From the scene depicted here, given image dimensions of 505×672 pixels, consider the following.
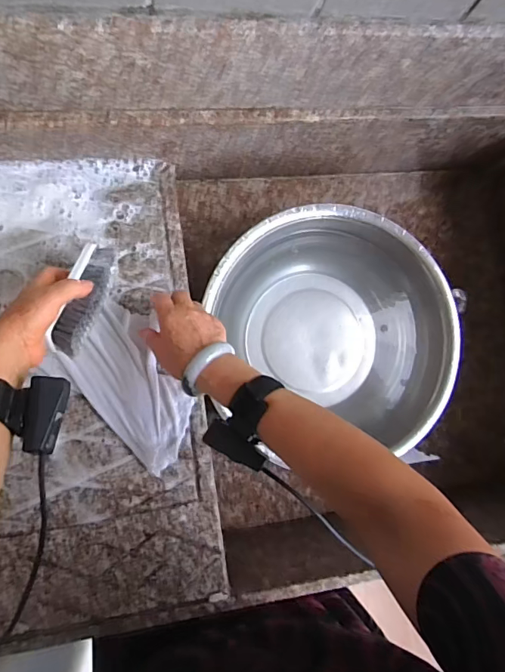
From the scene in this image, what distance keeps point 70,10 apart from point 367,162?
0.48 m

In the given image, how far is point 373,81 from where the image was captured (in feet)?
1.64

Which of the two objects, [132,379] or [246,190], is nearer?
[132,379]

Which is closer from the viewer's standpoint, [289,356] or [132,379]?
[132,379]

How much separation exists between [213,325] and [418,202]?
1.552ft

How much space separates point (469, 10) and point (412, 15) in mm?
55

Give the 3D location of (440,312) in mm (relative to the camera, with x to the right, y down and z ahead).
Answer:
(275, -35, 662)

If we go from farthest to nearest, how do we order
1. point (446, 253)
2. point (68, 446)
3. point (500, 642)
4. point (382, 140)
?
point (446, 253) > point (382, 140) > point (68, 446) > point (500, 642)

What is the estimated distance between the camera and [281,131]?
1.940 ft

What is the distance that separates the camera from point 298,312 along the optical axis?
2.323ft

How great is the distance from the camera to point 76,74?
43.9 centimetres

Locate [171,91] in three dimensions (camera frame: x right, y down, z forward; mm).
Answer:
(-86, -261, 483)

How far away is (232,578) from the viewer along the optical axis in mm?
557

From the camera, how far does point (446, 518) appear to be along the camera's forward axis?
0.33 metres

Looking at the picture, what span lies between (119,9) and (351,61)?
22.7 cm

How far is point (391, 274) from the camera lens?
67.9 cm

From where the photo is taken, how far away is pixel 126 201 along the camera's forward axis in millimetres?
620

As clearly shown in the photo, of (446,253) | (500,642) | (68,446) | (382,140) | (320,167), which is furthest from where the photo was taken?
(446,253)

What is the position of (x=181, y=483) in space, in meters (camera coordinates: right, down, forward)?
(-0.084, 0.177, 0.541)

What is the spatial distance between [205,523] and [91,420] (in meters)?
0.18

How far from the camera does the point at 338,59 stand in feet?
1.50

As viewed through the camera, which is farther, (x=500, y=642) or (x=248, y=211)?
(x=248, y=211)

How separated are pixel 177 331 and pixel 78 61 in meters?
0.27
